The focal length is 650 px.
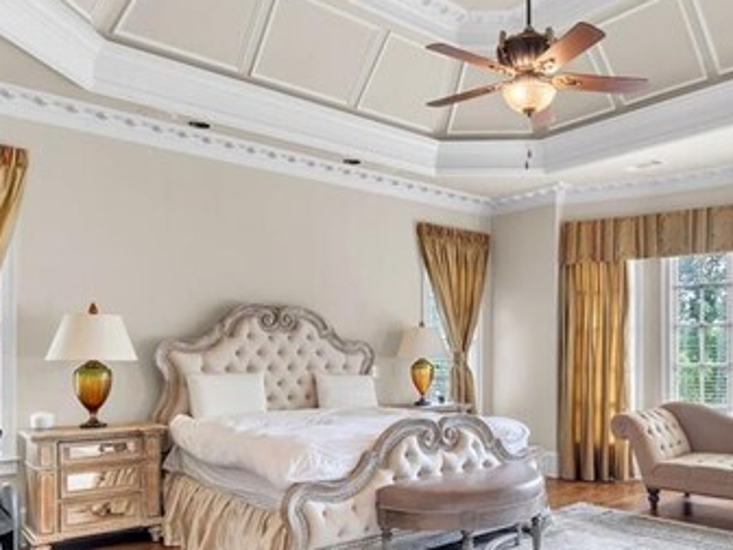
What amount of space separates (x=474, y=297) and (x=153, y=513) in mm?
3862

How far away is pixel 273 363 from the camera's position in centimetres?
575

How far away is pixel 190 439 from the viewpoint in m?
4.51

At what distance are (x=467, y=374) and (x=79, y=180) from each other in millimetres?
3925

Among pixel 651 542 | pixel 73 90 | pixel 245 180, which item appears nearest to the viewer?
pixel 651 542

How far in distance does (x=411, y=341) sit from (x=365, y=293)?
65 cm

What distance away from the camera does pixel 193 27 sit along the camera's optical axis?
491 centimetres

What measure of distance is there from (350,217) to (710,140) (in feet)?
10.8

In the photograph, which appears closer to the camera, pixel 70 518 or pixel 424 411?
pixel 70 518

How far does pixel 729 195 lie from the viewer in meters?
5.78

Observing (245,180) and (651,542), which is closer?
(651,542)

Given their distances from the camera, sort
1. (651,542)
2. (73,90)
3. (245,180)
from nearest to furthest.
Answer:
1. (651,542)
2. (73,90)
3. (245,180)

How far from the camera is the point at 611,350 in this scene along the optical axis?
634cm

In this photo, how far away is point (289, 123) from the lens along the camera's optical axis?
18.6 ft

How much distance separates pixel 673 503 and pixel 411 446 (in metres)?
2.92

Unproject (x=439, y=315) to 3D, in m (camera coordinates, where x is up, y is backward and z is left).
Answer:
(-0.44, -7.03, -0.81)

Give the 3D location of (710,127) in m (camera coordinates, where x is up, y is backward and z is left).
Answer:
(1.16, -4.84, -2.68)

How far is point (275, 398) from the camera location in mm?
5712

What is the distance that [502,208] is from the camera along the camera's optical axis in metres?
7.37

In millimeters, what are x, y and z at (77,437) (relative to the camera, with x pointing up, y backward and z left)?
(-1052, -4479, 1773)

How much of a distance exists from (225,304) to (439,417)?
240cm

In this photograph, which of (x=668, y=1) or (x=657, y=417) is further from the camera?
(x=657, y=417)

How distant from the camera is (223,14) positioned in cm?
486
